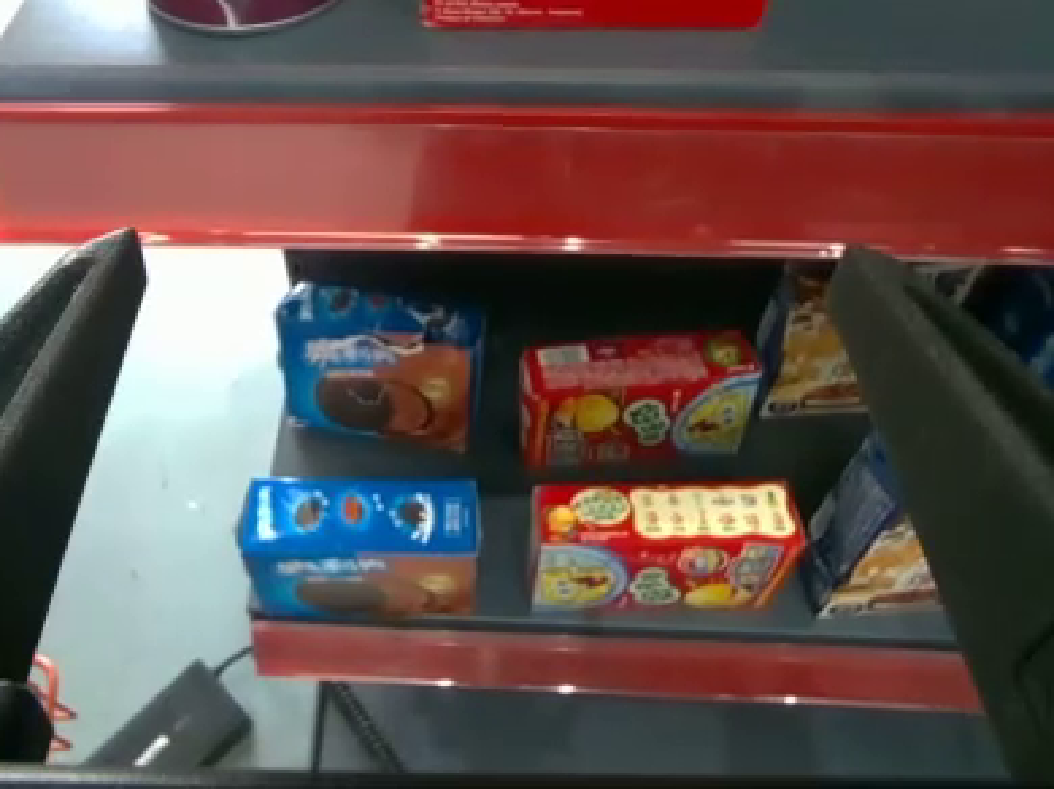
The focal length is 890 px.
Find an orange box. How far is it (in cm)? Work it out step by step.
Pixel: (647, 547)
Edge pixels: (535, 547), (803, 544)
Size in pixels = √((803 - 535)² + (547 - 544)²) = 268 px
Physical size ≈ 14.9 cm
Distance from the camera = focal length · physical size / size in pixels = 890 · 14.9 / 268 = 49.5 cm
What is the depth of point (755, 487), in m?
0.51
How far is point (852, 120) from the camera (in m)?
0.23
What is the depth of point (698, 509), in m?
0.50
